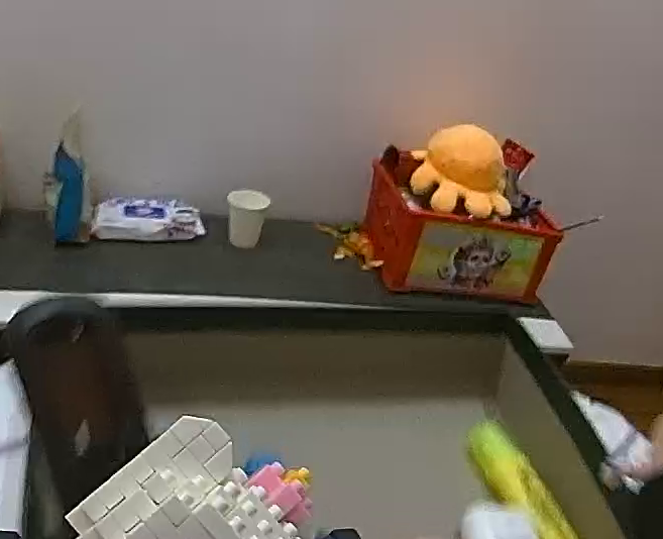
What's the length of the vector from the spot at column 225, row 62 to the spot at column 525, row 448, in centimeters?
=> About 91.2 centimeters apart.
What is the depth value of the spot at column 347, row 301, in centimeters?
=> Looks like 105.0 centimeters.
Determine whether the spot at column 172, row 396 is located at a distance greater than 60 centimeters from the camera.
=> no
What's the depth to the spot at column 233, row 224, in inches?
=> It's about 43.8 inches away.
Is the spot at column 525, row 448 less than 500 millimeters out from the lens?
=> yes
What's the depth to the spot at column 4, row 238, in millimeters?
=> It's 995 millimeters away.
